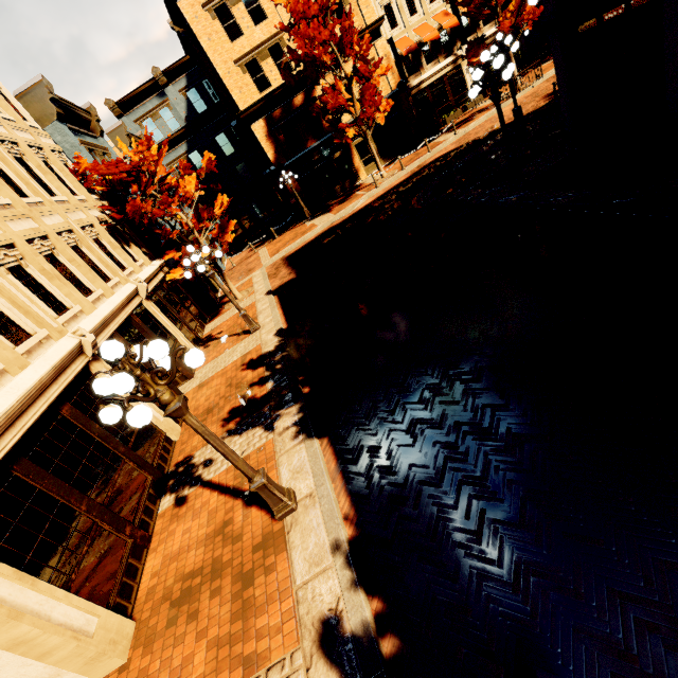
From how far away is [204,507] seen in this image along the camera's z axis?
6.66 metres

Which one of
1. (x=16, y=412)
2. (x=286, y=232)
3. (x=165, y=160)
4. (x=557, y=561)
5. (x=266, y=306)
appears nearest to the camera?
(x=557, y=561)

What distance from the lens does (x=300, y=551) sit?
486 cm

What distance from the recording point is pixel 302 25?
17.3 m

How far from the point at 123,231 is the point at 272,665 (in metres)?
16.7

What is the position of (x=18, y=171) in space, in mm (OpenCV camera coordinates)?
(-9601, -5031, 10156)

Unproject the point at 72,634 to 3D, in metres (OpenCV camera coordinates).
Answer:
(-3.59, 3.97, 4.57)

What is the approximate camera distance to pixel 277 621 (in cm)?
430

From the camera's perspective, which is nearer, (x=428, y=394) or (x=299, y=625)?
(x=299, y=625)

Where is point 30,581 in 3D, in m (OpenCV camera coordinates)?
(-4.10, 3.21, 4.50)

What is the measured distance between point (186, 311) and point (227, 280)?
255 centimetres

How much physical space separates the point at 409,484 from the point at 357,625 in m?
1.78

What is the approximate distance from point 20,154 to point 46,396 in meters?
9.92

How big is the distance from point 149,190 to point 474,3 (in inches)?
805

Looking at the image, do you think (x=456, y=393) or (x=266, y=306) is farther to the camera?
(x=266, y=306)

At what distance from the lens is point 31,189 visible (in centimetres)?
1040

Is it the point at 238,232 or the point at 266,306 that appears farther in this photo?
the point at 238,232

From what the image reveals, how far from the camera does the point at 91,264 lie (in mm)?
11078

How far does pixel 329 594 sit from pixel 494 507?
2.29 metres

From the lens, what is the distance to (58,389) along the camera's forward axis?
6660 millimetres

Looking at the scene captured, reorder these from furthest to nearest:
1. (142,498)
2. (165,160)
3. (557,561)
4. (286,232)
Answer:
(165,160), (286,232), (142,498), (557,561)

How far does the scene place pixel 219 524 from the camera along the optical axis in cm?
611

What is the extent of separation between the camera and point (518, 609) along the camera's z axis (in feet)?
10.9
